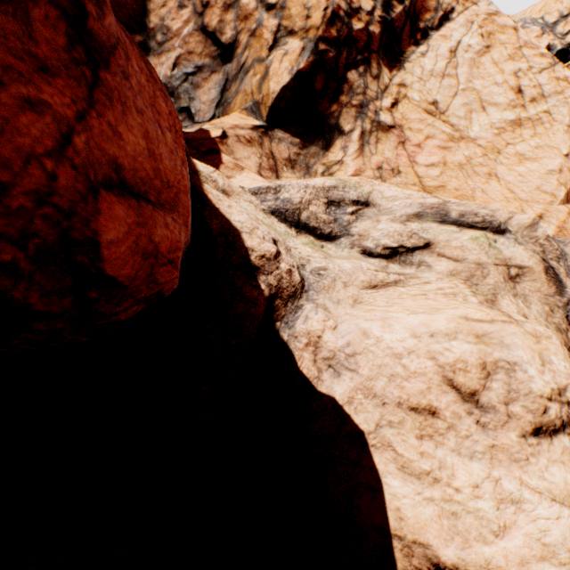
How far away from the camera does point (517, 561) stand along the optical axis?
2.60m

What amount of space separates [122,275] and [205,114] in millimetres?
13860

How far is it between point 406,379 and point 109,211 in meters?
3.53

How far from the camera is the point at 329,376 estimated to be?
4152mm

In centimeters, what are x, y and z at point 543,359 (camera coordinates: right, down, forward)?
(277, 80, 305)

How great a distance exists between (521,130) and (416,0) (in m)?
8.07

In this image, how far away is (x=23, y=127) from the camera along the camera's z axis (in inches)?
64.4

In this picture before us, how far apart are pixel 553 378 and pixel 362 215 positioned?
3909 millimetres

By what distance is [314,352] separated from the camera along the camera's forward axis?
4348 mm

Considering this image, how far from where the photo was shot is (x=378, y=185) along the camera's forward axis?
20.4 feet

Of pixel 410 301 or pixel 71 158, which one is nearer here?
pixel 71 158

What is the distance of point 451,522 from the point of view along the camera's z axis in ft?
9.46

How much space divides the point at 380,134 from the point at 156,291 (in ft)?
39.7

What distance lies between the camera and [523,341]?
3.17 m

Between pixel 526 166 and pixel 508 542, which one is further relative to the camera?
pixel 526 166

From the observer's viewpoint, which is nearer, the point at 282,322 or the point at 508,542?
the point at 508,542

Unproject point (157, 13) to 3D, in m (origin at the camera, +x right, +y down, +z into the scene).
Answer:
(-6.27, -13.30, 13.98)

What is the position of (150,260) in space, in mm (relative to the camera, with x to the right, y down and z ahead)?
(-1258, -230, 2674)

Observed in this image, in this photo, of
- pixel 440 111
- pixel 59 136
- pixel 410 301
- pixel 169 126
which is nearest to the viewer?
pixel 59 136

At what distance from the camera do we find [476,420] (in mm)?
3072

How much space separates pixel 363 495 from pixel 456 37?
65.5ft

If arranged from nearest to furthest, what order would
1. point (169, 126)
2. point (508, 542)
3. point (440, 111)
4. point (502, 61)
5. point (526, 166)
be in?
1. point (508, 542)
2. point (169, 126)
3. point (526, 166)
4. point (440, 111)
5. point (502, 61)

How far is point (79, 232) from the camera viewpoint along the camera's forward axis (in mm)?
2043
